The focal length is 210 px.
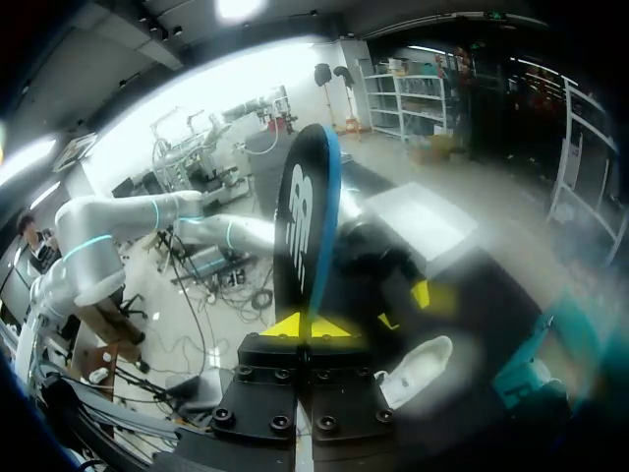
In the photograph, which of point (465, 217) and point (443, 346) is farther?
point (465, 217)

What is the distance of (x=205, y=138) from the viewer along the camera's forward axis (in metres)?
1.261

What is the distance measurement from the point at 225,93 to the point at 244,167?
1.631 metres

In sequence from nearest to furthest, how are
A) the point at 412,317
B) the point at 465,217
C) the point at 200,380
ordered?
the point at 412,317
the point at 465,217
the point at 200,380

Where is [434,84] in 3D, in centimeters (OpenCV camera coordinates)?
(196.1, -238.6, 208.9)

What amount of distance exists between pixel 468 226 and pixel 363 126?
498.0cm

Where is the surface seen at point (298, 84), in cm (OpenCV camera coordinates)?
(-21.1, -327.1, 353.0)

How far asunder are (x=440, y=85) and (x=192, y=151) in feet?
11.044

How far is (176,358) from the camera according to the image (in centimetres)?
126.6

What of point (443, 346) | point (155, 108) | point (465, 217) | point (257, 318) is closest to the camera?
point (443, 346)

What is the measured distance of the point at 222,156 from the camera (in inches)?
148.81

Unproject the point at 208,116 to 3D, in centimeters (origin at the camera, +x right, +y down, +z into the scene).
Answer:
(-63.8, -78.2, 105.8)

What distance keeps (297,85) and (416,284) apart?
4.670 m

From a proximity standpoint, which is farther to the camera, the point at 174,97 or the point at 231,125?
the point at 174,97

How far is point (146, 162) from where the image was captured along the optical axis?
345.2cm

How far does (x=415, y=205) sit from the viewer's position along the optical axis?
67.6cm

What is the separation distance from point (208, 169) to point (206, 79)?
75.34 inches

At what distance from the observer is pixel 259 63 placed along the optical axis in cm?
299.3

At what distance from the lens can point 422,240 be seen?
0.543m

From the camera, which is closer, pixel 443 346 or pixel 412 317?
pixel 443 346

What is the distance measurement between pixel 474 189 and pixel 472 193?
13.2cm

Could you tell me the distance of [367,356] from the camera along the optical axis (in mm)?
72

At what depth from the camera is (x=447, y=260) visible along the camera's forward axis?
0.522m
